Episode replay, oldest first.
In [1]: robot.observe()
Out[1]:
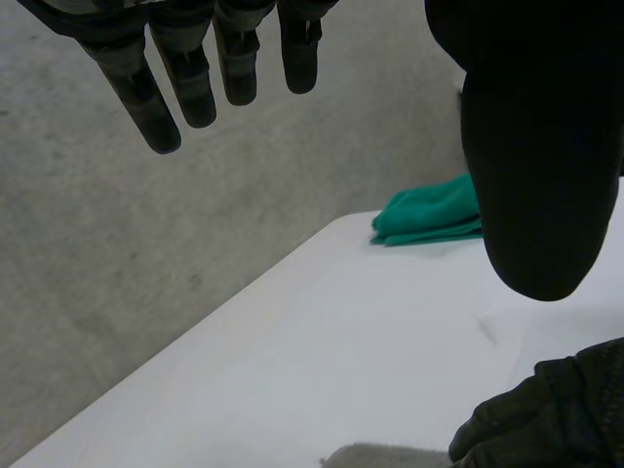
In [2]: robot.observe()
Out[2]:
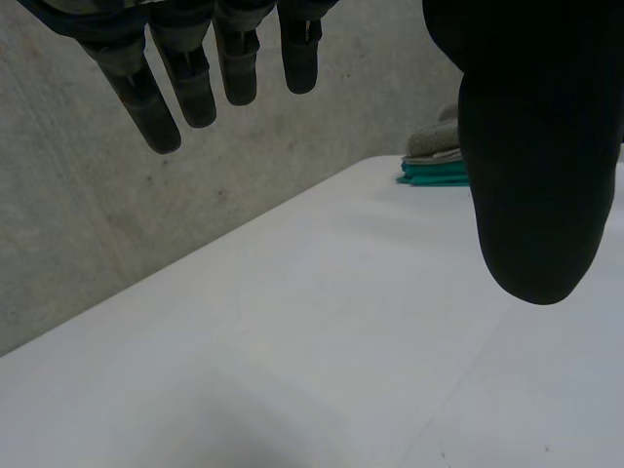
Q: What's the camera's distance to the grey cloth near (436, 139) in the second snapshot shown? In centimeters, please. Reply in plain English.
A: Maybe 65.2cm.
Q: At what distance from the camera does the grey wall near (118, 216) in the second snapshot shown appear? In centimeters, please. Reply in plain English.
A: About 62.0cm from the camera.
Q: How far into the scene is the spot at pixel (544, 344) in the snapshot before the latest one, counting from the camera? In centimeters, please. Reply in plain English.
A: I'd say 35.3cm.
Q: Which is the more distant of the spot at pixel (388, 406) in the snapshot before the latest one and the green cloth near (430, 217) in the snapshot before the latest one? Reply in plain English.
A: The green cloth near (430, 217) in the snapshot before the latest one is the farther one.
